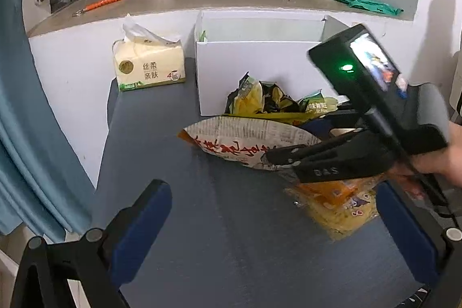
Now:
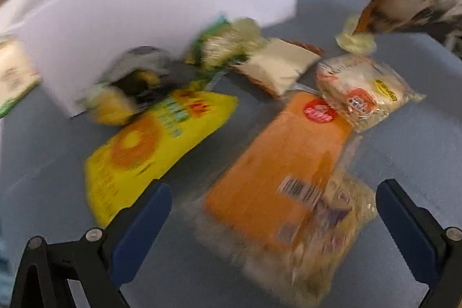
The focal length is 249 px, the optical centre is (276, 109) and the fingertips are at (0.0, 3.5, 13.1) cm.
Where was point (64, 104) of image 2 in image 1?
[201, 105]
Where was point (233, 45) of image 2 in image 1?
[322, 110]
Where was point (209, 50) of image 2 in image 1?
[310, 108]
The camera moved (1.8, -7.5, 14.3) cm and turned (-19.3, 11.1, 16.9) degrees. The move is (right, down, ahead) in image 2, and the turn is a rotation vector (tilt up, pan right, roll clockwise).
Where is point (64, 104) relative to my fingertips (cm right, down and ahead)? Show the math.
Match in image 1: (201, 105)
Lens distortion: too large to triangulate
Estimated depth ≈ 17.7 cm
Right of the camera ≈ -20.7 cm
Down from the camera ≈ -0.5 cm
From the fingertips = (right, down, depth) - fingertips = (-20.7, -0.5, 17.7) - (0.0, 3.5, 13.1) = (-20.7, -4.0, 4.6) cm
Between the fingers? no
